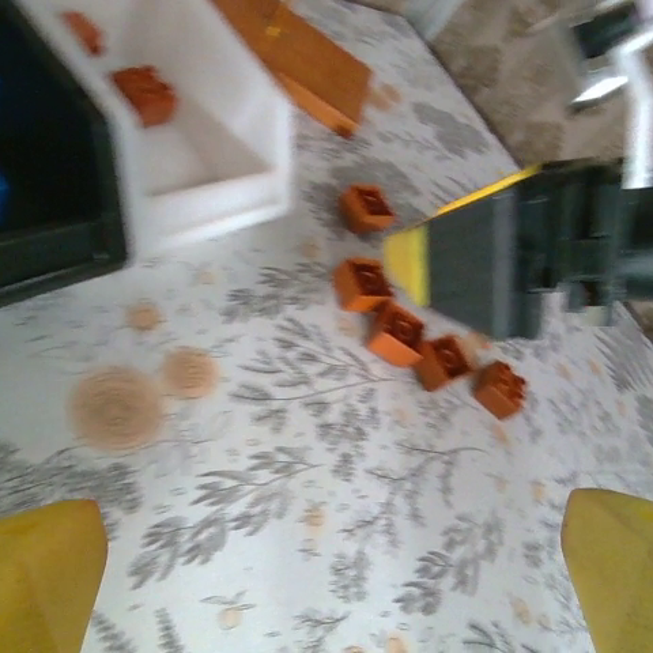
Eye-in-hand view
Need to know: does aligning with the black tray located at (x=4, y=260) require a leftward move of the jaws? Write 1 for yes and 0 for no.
1
